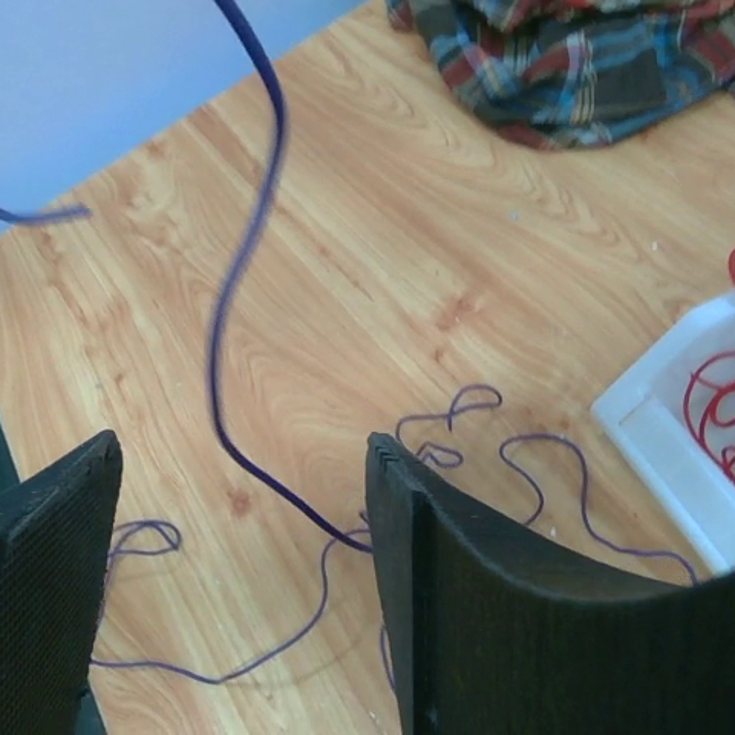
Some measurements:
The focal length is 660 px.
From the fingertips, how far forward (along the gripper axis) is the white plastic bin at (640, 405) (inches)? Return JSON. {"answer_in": 3.7}
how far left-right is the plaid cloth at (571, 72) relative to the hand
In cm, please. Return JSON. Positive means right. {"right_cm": 20.3}
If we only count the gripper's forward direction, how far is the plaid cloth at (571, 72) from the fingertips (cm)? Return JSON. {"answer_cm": 34.4}
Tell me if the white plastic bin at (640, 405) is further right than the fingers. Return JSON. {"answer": true}
